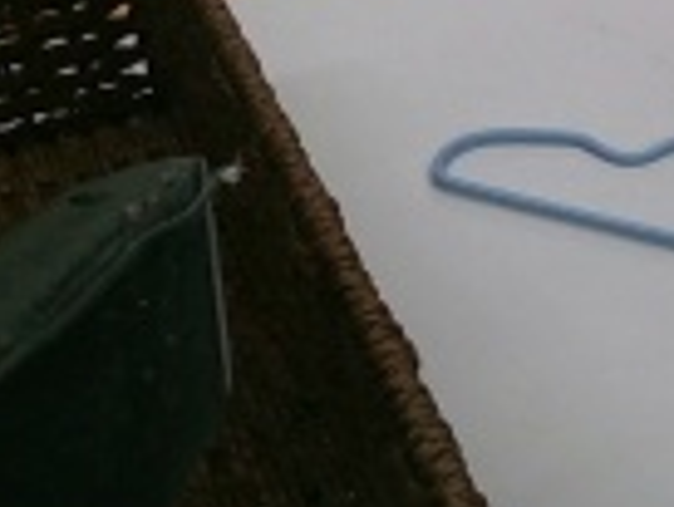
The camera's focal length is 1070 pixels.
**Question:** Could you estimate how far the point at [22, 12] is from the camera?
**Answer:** 37.6 cm, roughly.

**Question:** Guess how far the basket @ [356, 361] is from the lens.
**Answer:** The camera is 18.3 cm from the basket @ [356, 361].

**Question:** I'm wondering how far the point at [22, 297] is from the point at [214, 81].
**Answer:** Roughly 18.2 cm in a straight line.

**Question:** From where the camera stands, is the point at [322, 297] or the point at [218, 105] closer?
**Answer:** Going with the point at [322, 297].

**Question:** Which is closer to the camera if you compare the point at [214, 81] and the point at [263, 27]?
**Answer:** The point at [214, 81] is in front.

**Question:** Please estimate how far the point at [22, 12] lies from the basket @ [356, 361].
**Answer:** It comes to 24.0 cm.

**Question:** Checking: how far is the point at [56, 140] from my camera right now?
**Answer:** The depth is 40.4 cm.

